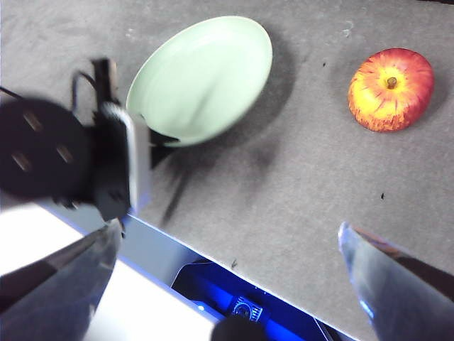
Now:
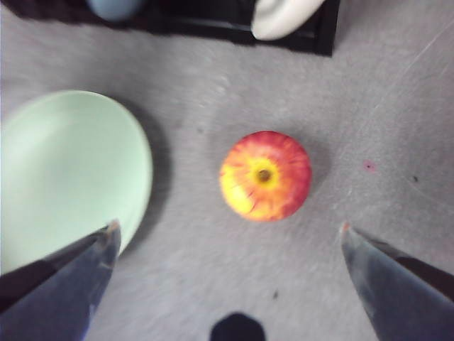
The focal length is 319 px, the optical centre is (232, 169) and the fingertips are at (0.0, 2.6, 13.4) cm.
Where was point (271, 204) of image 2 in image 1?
[396, 104]
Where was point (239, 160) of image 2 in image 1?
[370, 69]
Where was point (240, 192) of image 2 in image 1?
[369, 93]
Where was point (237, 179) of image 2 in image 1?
[367, 83]
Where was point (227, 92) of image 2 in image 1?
[351, 33]
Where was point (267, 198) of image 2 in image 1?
[393, 99]
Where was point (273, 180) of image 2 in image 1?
[400, 85]
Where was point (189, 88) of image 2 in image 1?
[316, 30]
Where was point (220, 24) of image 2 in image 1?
out of view
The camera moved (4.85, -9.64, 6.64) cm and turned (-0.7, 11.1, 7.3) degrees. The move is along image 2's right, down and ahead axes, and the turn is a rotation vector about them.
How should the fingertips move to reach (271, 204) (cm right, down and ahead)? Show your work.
Same point in image 1: (396, 104)
Lens distortion: small
Without the rotation = (396, 104) rotated by (0.7, -11.1, -7.3) degrees = (316, 90)
Disparity in y = 90 - 204 = -114 px
Pixels from centre = 90 - 169 = -79 px
Depth = (focal length × move down - pixels from centre × move ahead) / disparity = (319 × (-9.64) - (-79) × 6.64) / (-114) = (-3075.16 - (-524.56)) / (-114) = -2550.6 / (-114) = 22.4 cm
Right of the camera = (x - centre x) × depth / focal length = (271 - 232) × 22.4 / 319 = 2.7 cm
Down from the camera = (y - centre y) × depth / focal length = (204 - 169) × 22.4 / 319 = 2.5 cm
Offset = (right, down, depth) - fingertips = (2.7, 2.5, 22.4) - (0.0, 2.6, 13.4) = (2.7, -0.1, 9.0) cm
If I closed now, would that point be between the fingertips? no
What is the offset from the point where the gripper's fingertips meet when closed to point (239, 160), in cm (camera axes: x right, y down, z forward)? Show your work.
Same point in image 1: (370, 69)
Lens distortion: small
Without the rotation = (370, 69) rotated by (0.7, -11.1, -7.3) degrees = (289, 59)
Disparity in y = 59 - 160 = -101 px
Pixels from centre = 59 - 169 = -110 px
Depth = (focal length × move down - pixels from centre × move ahead) / disparity = (319 × (-9.64) - (-110) × 6.64) / (-101) = (-3075.16 - (-730.4)) / (-101) = -2344.76 / (-101) = 23.2 cm
Right of the camera = (x - centre x) × depth / focal length = (239 - 232) × 23.2 / 319 = 0.5 cm
Down from the camera = (y - centre y) × depth / focal length = (160 - 169) × 23.2 / 319 = -0.7 cm
Offset = (right, down, depth) - fingertips = (0.5, -0.7, 23.2) - (0.0, 2.6, 13.4) = (0.5, -3.3, 9.8) cm
If I closed now, would that point be between the fingertips? no
